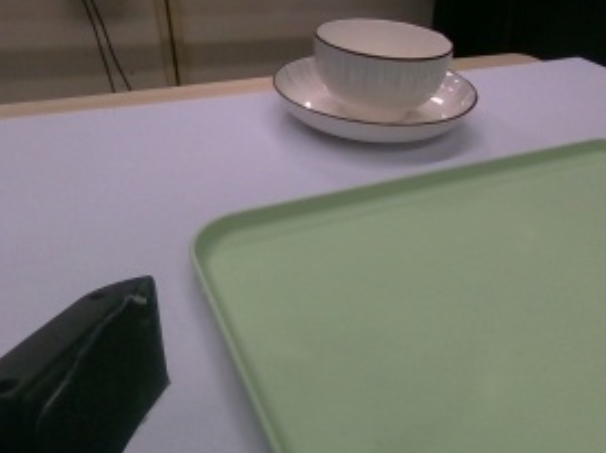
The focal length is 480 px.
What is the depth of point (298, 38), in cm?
158.9
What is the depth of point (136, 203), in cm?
31.4
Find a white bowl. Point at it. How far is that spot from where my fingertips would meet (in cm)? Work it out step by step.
Where the fingertips would meet: pixel (380, 294), depth ≈ 11.4 cm
White bowl: pixel (382, 58), depth ≈ 35.2 cm
Ahead = object depth − fingertip depth = 35.2 − 11.4 = 23.8 cm
Right of the fingertips ≈ 2.2 cm
Down from the fingertips ≈ -15.6 cm
Distance = √(ahead² + right² + down²) = √(23.8² + 2.2² + (-15.6)²) = 28.5 cm
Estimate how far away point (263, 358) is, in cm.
21.8
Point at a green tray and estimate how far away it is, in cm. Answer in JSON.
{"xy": [420, 294], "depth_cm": 25.9}
